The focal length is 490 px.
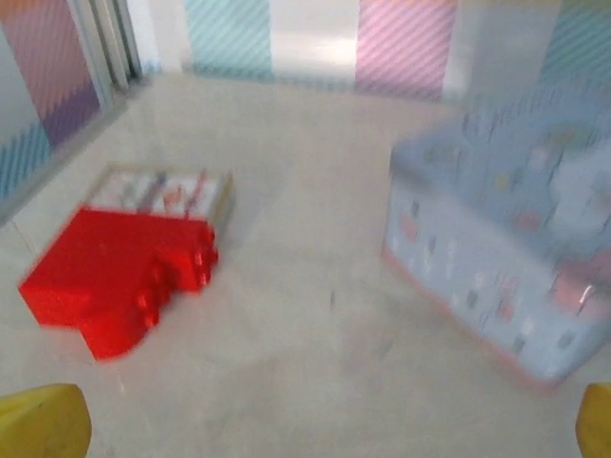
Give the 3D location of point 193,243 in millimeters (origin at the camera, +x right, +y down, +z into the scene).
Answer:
(-59, 8, 261)

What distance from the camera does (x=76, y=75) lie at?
483 mm

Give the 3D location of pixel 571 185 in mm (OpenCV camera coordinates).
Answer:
(127, -21, 225)

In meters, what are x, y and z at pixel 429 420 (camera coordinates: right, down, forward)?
(0.056, 0.087, 0.219)

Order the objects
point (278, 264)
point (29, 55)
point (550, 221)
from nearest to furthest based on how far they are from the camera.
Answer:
1. point (550, 221)
2. point (278, 264)
3. point (29, 55)

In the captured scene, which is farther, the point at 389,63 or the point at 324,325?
the point at 389,63

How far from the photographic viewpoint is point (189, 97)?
452 millimetres

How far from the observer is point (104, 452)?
0.692 ft

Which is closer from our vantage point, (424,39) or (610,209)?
(610,209)

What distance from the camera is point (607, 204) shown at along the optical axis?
21.5 centimetres

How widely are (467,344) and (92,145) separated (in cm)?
31.4

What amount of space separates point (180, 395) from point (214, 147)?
21.4 cm

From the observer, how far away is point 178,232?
26.7cm

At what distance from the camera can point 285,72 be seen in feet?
1.644

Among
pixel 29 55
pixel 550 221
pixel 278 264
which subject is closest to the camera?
pixel 550 221

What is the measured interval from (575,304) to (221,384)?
16.0cm

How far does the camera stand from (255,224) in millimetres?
320

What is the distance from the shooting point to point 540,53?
43.2 cm

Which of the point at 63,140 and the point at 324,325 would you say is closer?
the point at 324,325

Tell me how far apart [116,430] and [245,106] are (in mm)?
300

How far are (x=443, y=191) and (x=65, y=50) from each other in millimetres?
406

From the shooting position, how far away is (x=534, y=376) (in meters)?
0.228

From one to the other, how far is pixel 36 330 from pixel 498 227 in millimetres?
234
